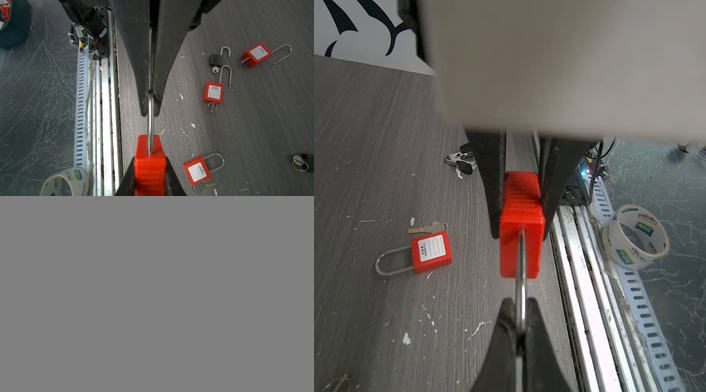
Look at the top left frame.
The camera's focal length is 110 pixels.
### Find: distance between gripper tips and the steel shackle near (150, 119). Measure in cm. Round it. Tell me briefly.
The Euclidean distance from the gripper fingertips to the steel shackle near (150, 119) is 4 centimetres.

